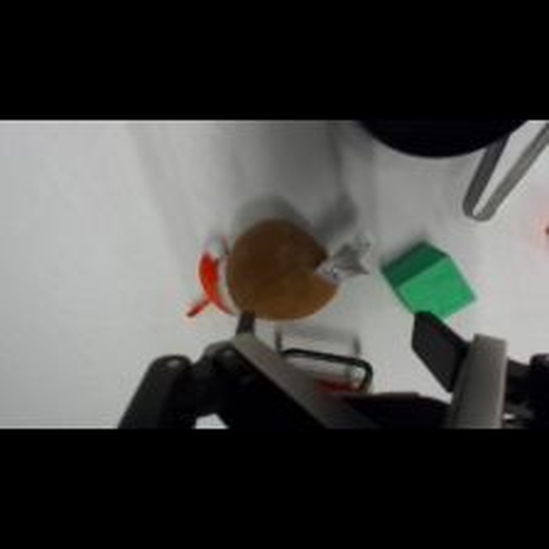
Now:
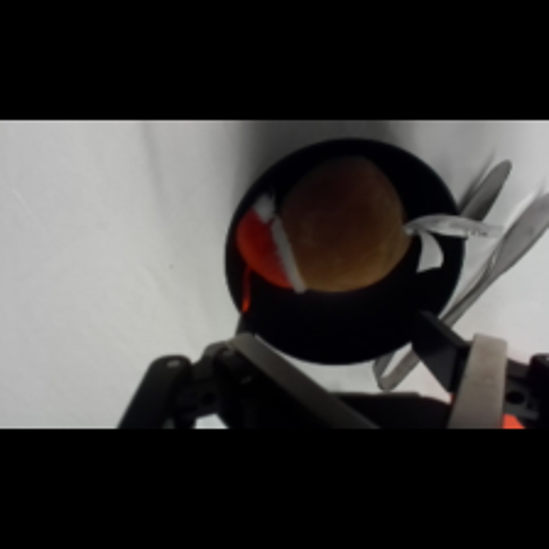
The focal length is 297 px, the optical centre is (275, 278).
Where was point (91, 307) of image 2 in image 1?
[166, 158]
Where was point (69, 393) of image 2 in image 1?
[145, 266]
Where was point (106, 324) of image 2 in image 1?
[182, 178]
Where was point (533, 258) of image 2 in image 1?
out of view
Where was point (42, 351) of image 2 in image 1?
[117, 218]
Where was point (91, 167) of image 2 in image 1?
out of view
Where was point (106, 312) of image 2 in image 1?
[182, 163]
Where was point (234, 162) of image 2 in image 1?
out of view
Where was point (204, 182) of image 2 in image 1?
out of view
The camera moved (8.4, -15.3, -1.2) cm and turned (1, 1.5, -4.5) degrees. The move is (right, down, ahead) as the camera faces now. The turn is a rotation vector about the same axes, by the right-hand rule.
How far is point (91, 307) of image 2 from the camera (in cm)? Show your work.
In image 1: (166, 158)
Lens distortion: small
Corrected for the turn = (166, 158) rotated by (-1, -1.5, 4.5) degrees = (168, 154)
Parallax in y = 154 - 307 = -153 px
Pixels from centre = 154 - 278 = -124 px
Depth = (focal length * move down - pixels from centre * move ahead) / parallax = (297 * (-15.3) - (-124) * (-1.2)) / (-153) = (-4544.1 - 148.8) / (-153) = -4692.9 / (-153) = 30.7 cm
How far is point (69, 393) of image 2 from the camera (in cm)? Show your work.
In image 1: (145, 266)
Lens distortion: small
Corrected for the turn = (145, 266) rotated by (-1, -1.5, 4.5) degrees = (137, 260)
Parallax in y = 260 - 393 = -133 px
Pixels from centre = 260 - 278 = -18 px
Depth = (focal length * move down - pixels from centre * move ahead) / parallax = (297 * (-15.3) - (-18) * (-1.2)) / (-133) = (-4544.1 - 21.6) / (-133) = -4565.7 / (-133) = 34.3 cm
